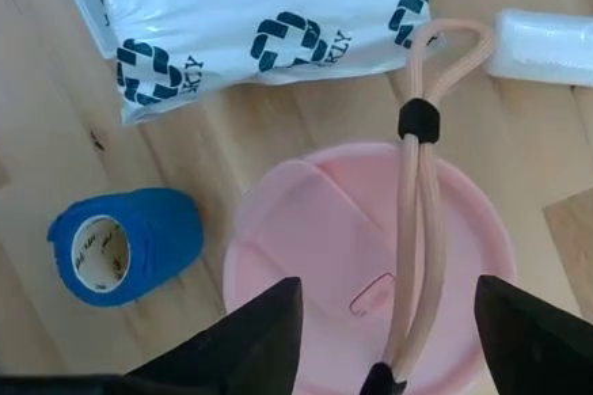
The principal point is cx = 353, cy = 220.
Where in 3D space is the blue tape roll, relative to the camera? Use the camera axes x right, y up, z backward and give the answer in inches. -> (-3.4, -0.3, -6.7)
